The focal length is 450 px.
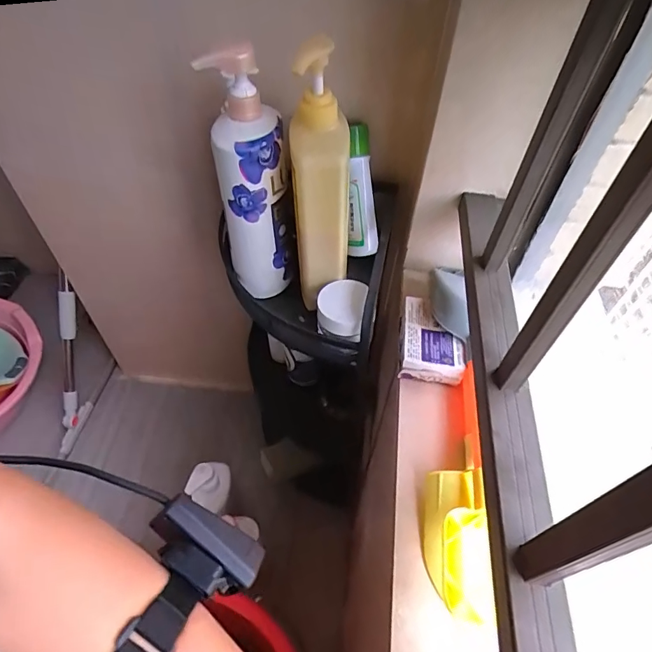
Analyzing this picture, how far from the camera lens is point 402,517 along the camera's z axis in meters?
0.407

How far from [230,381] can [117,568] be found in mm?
908

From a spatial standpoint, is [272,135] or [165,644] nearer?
[165,644]

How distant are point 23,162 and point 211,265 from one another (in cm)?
33.2

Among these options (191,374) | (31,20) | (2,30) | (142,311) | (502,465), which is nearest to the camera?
(502,465)

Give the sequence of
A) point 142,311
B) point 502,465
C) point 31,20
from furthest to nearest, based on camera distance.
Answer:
point 142,311 > point 31,20 > point 502,465

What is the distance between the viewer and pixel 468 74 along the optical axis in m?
0.419

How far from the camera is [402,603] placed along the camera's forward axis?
36.6 cm

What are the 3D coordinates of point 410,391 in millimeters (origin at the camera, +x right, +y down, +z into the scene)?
(92, 72, 494)

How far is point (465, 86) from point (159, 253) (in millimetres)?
638

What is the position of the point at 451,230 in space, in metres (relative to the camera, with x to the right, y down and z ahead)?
(0.153, -0.117, 0.550)

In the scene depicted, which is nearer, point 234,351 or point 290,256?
point 290,256

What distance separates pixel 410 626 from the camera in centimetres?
35.8

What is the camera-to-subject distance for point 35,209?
79.7 cm

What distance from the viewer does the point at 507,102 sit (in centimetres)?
47.6

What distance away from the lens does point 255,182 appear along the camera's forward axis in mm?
475

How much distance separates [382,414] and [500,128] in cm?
45.5

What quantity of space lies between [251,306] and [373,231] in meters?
0.194

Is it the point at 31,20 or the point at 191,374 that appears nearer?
the point at 31,20

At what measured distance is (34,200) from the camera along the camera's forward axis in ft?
2.548

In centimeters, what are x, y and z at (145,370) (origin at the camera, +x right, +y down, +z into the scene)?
(-47.7, 11.9, 119.2)

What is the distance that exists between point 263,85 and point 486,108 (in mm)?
261

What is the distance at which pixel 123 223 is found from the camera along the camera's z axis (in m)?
0.803
